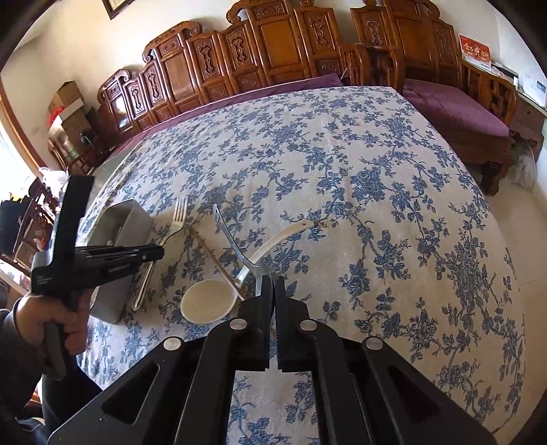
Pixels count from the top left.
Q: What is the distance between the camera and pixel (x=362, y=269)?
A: Approx. 195 mm.
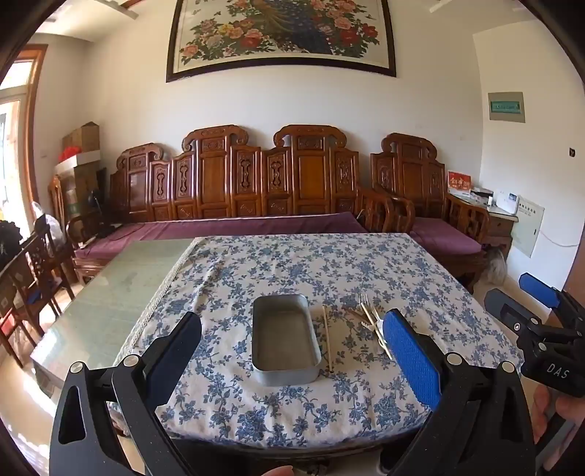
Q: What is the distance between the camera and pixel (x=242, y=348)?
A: Approx. 433 mm.
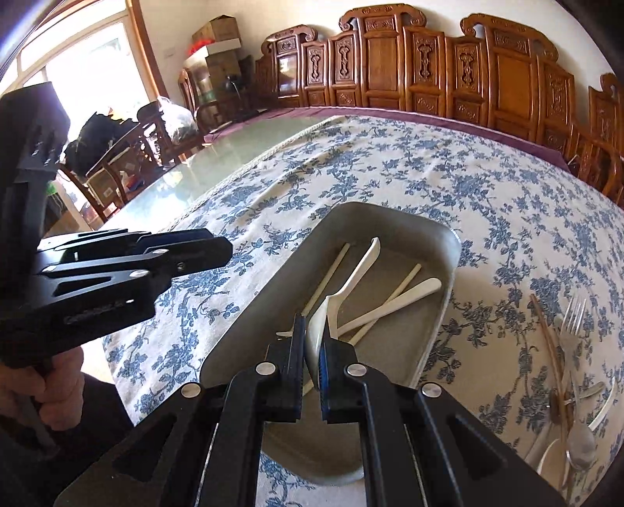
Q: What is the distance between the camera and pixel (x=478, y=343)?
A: Approx. 156 mm.
